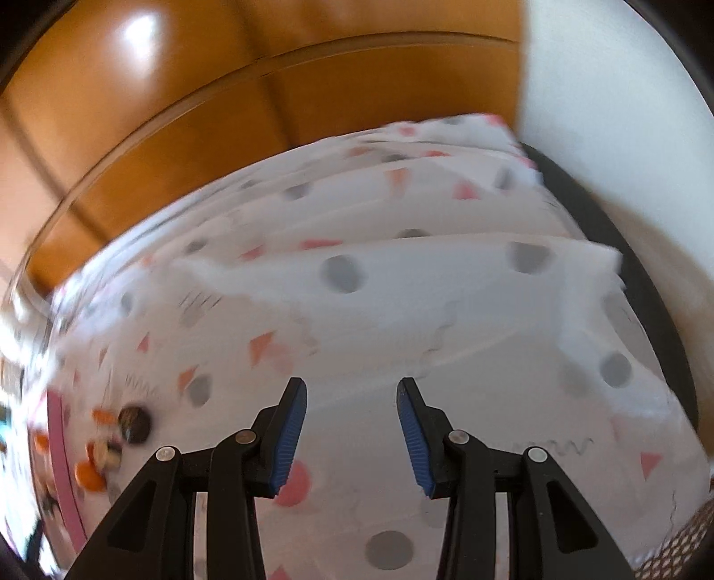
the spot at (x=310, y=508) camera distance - 5.9 in.
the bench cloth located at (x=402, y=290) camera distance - 7.7 in.
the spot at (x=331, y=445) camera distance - 6.8 in.
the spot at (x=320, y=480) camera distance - 6.3 in.
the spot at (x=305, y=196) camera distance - 10.3 in.
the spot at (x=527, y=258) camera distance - 6.1 in.
